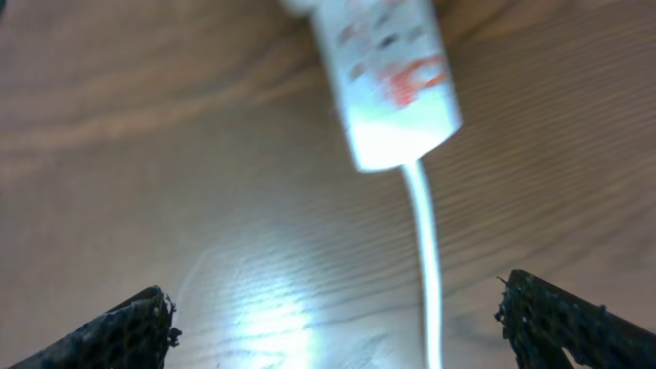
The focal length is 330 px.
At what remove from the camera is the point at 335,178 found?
0.744ft

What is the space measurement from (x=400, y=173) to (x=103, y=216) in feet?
0.686

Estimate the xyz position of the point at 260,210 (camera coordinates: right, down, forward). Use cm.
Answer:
(-4.7, 1.8, 22.9)

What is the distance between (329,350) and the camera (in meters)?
0.239

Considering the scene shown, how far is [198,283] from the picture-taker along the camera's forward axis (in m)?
0.235

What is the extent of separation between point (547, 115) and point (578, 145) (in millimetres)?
30

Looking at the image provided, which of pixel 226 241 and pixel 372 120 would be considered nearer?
pixel 372 120

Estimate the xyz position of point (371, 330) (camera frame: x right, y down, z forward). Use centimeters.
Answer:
(3.1, 10.4, 23.8)

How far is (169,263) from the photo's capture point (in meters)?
0.234

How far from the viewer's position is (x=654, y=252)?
0.231 metres

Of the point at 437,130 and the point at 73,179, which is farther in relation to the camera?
the point at 73,179

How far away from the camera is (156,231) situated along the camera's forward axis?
0.759ft

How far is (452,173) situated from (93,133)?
24.6cm

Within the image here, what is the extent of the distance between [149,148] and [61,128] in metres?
0.063

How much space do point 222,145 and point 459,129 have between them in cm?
16.0

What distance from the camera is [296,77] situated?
8.66 inches

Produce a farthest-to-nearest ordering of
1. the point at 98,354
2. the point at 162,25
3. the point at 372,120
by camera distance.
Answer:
the point at 162,25, the point at 372,120, the point at 98,354

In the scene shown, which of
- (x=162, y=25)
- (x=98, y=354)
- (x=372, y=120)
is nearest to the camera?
(x=98, y=354)

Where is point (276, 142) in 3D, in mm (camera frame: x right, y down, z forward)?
(-35, -28, 225)

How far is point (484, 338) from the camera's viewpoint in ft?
0.781

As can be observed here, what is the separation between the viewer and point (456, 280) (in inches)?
9.19

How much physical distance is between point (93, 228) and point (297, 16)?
20.2 cm
